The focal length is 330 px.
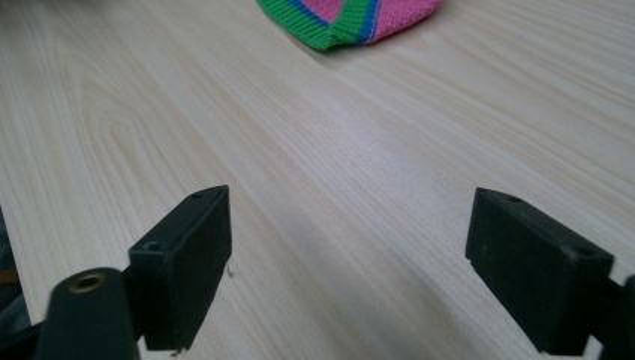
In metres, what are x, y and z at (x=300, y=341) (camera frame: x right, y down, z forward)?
(-0.006, 0.060, 0.121)

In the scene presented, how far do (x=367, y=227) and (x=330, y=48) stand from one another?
119 mm

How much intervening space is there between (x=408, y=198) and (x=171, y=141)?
0.430 feet

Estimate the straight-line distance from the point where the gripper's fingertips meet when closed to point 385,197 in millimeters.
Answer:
39

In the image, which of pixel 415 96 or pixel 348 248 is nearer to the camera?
pixel 348 248

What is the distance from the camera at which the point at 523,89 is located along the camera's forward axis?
0.163 m

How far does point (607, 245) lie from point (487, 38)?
0.404 feet

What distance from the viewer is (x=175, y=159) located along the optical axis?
175 millimetres

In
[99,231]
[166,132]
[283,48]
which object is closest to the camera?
[99,231]

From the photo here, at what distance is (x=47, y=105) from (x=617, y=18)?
1.140 feet

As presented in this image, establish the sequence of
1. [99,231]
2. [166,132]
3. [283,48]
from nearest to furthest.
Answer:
[99,231] → [166,132] → [283,48]

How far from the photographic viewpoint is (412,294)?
12.3 cm

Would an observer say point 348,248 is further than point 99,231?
No

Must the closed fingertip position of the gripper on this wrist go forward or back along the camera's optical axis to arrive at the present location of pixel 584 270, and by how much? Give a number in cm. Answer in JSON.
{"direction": "back", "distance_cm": 5.3}

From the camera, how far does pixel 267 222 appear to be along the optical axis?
148 mm

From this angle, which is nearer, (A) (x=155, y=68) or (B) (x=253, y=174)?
(B) (x=253, y=174)

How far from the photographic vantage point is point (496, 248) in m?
0.080

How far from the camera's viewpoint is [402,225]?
0.451 ft

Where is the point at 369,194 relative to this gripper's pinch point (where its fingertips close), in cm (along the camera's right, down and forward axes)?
(1.5, 0.0, 3.5)

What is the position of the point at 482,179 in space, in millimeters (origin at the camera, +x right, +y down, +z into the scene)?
(73, 0, 142)

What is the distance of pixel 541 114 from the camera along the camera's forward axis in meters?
0.154

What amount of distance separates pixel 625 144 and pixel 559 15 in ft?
0.296

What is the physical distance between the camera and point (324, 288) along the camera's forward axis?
13.0 cm

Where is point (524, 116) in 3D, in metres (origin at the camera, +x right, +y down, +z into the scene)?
(0.100, -0.030, 0.155)

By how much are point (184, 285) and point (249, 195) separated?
0.302 ft

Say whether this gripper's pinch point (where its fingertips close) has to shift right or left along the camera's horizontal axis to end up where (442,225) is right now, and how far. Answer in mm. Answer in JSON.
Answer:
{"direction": "right", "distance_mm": 43}

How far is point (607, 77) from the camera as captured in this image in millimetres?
158
